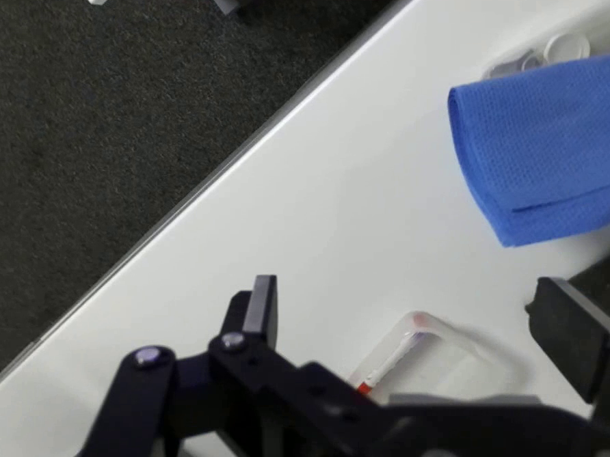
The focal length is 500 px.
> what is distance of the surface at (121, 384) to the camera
about 0.10 meters
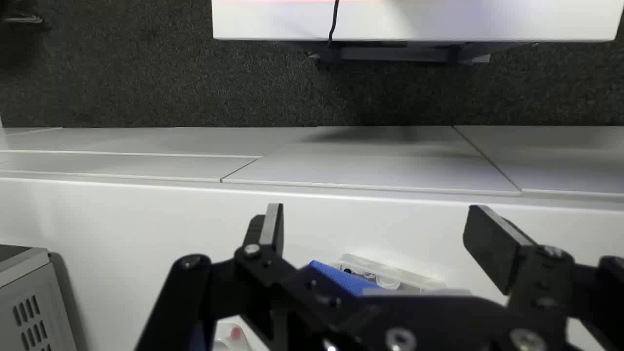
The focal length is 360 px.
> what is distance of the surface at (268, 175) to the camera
about 0.57 meters
